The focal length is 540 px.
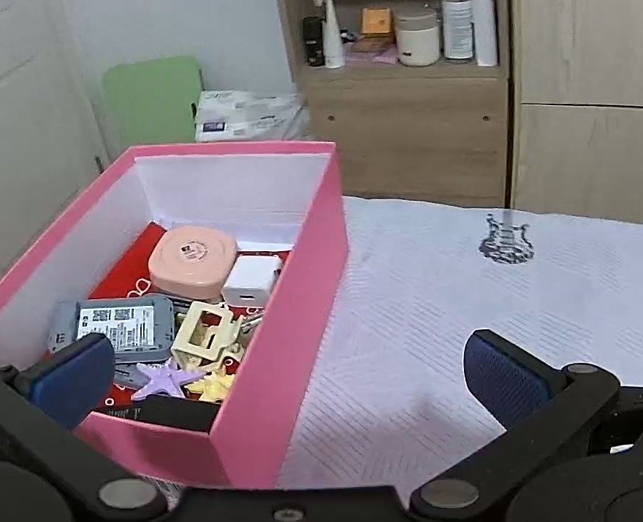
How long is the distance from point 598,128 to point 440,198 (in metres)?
0.405

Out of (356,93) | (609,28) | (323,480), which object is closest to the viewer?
(323,480)

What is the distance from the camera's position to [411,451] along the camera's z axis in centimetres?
32.8

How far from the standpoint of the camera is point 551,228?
486mm

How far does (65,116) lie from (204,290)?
143.3 cm

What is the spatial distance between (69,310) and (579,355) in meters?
0.380

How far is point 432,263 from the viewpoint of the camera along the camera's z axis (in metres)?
0.468

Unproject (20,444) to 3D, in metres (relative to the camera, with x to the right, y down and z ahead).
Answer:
(-0.040, 0.026, 0.064)

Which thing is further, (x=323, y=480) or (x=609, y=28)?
(x=609, y=28)

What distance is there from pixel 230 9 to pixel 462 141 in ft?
2.480

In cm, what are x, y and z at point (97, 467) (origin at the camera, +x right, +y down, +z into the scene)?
(-2.8, 2.7, 6.2)

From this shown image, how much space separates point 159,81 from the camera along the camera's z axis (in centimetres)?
157.5

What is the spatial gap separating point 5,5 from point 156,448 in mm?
1514

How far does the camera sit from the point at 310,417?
36.3 cm

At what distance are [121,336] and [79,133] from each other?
4.959ft

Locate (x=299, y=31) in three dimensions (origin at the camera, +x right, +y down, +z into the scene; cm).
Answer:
(-4.4, -51.7, 115.7)

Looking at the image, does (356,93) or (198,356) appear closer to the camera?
(198,356)

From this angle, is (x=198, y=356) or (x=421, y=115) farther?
(x=421, y=115)

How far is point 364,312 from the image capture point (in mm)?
433

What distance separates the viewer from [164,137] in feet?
5.499

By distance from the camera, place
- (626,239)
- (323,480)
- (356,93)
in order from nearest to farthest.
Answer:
(323,480) → (626,239) → (356,93)

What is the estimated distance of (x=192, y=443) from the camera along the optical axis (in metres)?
0.245

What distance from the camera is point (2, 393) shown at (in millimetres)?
76
